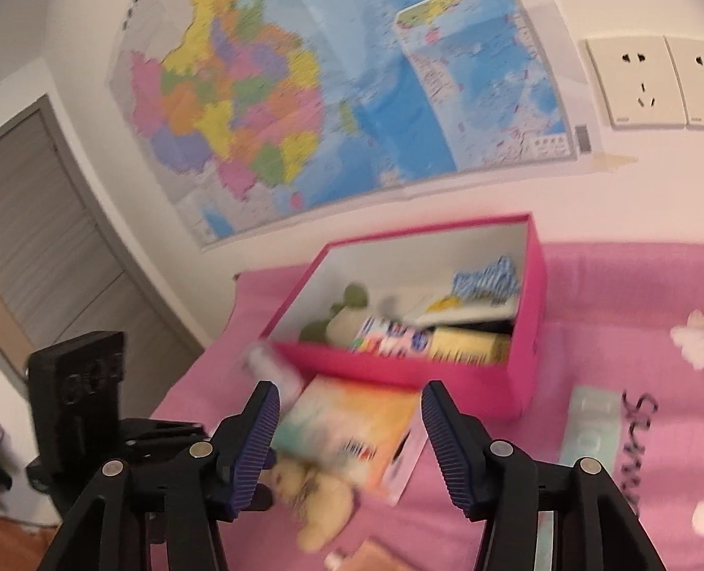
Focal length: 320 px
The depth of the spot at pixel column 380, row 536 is 19.4 cm.
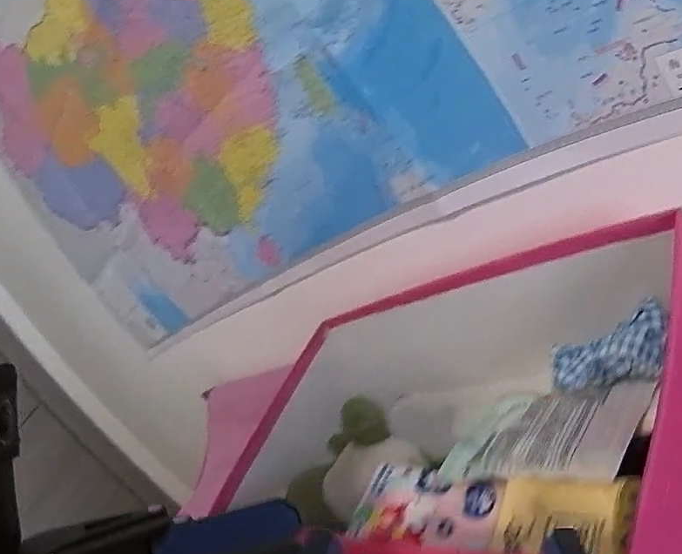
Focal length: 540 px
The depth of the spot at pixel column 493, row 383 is 36.2 cm.
